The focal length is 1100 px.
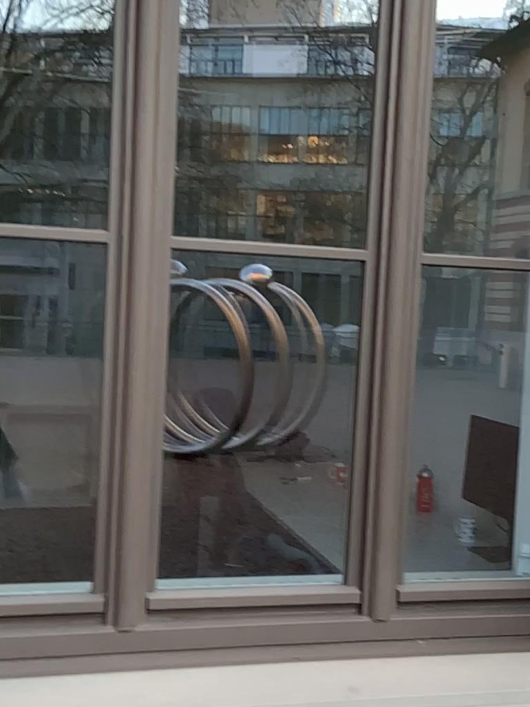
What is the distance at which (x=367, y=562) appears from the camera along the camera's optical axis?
8.12 ft

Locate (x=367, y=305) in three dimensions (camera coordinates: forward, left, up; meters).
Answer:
(2.38, -0.22, 0.11)

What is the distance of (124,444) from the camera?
2.29 metres

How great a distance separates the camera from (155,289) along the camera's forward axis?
228 centimetres

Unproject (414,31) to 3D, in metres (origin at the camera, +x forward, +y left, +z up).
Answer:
(2.42, -0.33, 0.71)

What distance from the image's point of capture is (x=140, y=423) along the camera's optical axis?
7.50 feet

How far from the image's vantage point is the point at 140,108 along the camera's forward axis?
2.24m

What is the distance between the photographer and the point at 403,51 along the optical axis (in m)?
2.41

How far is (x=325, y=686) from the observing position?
221 cm

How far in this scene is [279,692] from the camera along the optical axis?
2.17 meters

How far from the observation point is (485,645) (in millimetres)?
2464

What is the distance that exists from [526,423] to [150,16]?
145 cm

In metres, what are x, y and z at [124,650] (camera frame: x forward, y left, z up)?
(2.29, 0.29, -0.62)
